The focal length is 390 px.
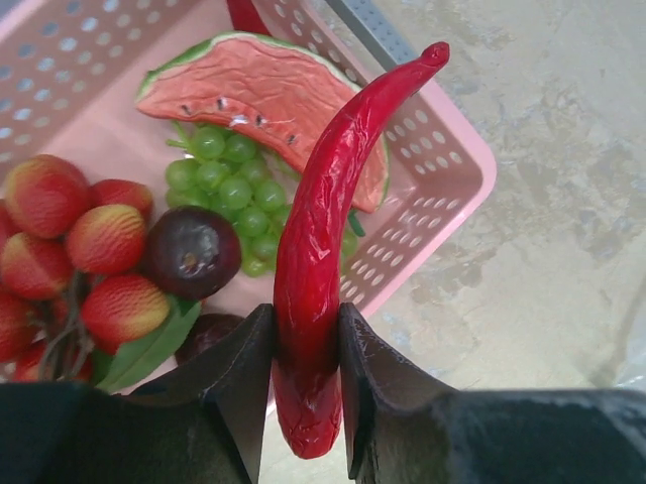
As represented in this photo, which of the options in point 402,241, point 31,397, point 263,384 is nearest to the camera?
point 31,397

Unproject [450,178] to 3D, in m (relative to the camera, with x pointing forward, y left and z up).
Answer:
(0.231, -0.072, 0.039)

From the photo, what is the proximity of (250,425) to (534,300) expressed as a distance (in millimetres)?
283

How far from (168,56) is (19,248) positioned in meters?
0.143

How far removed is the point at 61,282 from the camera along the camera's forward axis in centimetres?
20.0

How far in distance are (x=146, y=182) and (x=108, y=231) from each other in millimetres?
73

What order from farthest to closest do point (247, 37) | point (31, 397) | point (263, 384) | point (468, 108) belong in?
point (468, 108) → point (247, 37) → point (263, 384) → point (31, 397)

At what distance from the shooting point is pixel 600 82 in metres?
0.298

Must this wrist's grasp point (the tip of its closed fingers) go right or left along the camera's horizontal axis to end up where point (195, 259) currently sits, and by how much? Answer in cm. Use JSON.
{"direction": "left", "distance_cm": 6.0}

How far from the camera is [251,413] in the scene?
3.62 inches

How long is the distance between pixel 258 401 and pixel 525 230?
26.7 centimetres

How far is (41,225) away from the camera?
0.189 meters

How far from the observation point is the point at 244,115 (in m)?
0.214

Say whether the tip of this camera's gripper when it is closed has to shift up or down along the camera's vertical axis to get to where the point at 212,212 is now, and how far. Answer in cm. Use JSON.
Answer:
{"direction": "up", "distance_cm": 4.3}

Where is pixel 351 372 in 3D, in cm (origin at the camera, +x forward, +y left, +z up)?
(8.3, -0.5, -2.7)

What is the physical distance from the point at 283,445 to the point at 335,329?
203mm

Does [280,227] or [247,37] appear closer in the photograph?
[247,37]

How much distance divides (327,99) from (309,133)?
0.021 meters

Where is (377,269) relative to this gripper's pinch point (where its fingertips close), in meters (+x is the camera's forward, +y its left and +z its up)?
(0.076, -0.036, 0.011)

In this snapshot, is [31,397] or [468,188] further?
[468,188]

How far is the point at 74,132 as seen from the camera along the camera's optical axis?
245mm

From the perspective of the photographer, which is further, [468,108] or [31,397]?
[468,108]

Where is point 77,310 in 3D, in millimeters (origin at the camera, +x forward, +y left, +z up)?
(201, 130, -33)

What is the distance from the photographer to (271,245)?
0.236 m

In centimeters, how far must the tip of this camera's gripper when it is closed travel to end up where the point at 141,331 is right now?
10.2

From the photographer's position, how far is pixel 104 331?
0.193 meters

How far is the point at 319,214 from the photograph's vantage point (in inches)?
4.85
